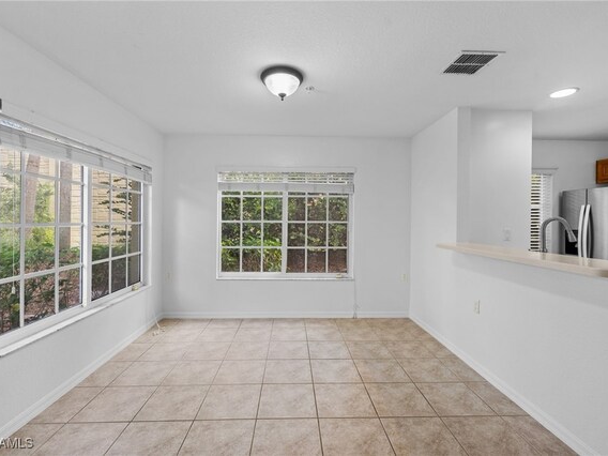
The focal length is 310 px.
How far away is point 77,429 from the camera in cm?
195

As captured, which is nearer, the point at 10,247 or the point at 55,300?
the point at 10,247

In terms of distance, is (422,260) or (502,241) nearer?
(502,241)

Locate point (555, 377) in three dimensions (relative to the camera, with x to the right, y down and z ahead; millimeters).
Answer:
(1620, 964, 1999)

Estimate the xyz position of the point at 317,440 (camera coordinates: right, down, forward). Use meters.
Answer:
(0.08, 1.29, 1.87)

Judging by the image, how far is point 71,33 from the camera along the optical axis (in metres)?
1.87

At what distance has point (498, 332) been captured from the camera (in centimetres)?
253

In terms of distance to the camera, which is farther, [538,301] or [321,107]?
[321,107]

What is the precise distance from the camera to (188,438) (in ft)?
6.20

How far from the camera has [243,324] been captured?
3899mm

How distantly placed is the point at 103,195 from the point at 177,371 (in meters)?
1.83

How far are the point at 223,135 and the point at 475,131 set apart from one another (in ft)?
9.80

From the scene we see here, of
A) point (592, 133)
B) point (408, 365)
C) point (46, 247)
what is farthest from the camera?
point (592, 133)

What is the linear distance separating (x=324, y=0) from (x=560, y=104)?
269 cm

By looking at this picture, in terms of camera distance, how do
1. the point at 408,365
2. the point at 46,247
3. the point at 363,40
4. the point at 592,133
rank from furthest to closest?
the point at 592,133
the point at 408,365
the point at 46,247
the point at 363,40

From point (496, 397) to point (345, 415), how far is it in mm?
1205

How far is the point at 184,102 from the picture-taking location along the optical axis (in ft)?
9.71

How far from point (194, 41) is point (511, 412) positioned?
328 centimetres

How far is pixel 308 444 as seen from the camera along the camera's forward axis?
1.83m

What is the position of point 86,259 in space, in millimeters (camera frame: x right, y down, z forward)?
(-1951, 283, 2742)

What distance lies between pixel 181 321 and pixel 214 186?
1.82m

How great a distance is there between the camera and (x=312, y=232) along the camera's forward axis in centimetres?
433

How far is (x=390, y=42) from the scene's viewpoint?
1.93 m
